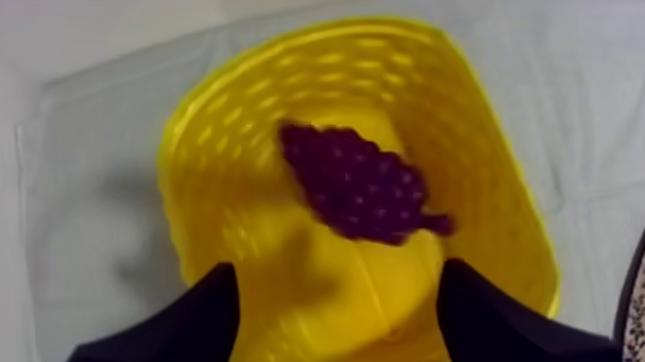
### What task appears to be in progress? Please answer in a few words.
Moving purple grapes into or out of a basket

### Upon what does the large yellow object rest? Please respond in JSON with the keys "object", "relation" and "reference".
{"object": "yellow basket", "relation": "on", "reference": "white cloth-like surface"}

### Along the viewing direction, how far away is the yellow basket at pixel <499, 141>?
Estimated at 21.1 cm.

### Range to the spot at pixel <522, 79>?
The depth is 32.9 cm.

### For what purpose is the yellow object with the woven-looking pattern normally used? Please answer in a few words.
Holding or storing items

